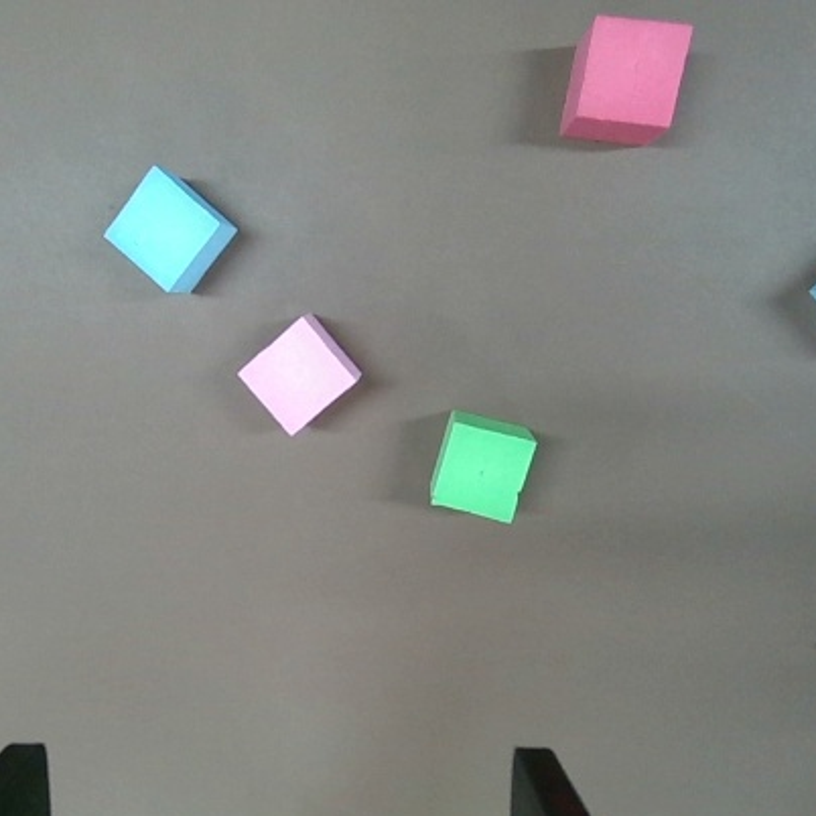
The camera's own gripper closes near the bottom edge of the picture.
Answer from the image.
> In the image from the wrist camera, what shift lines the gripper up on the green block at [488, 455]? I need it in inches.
4.8 inches to the right / 2.2 inches up
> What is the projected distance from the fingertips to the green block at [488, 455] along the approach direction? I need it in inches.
Roughly 15.6 inches
